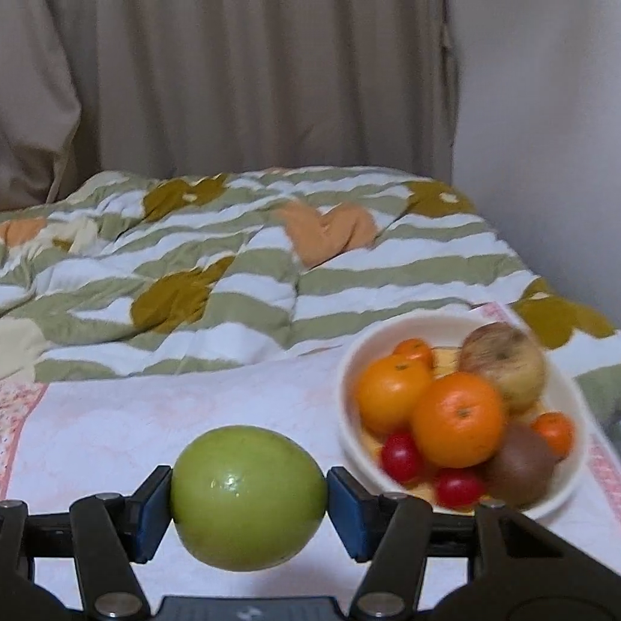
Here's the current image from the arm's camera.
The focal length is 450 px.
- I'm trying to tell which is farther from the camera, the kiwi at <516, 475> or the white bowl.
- The white bowl.
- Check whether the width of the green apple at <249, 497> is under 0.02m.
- No.
